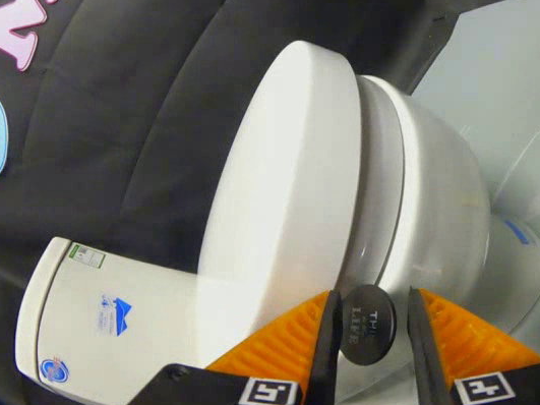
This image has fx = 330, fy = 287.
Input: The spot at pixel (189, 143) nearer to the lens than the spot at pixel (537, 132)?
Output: No
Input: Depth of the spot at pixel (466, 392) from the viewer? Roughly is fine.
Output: About 6cm
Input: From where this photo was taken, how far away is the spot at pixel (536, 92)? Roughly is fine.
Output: About 37cm
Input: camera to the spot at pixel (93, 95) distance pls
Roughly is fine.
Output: About 74cm
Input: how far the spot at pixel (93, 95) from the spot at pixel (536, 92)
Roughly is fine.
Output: About 97cm
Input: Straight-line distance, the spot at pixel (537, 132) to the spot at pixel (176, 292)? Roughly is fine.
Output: About 63cm
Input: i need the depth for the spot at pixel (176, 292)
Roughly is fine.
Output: About 52cm
